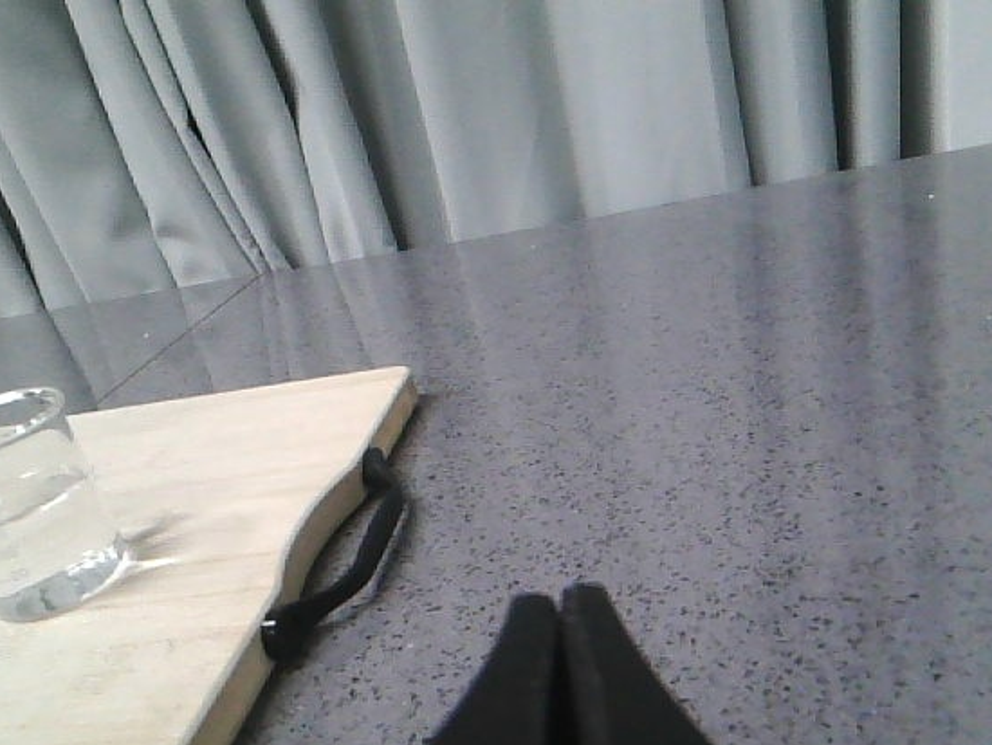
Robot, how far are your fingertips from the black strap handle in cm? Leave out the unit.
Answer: 16.9
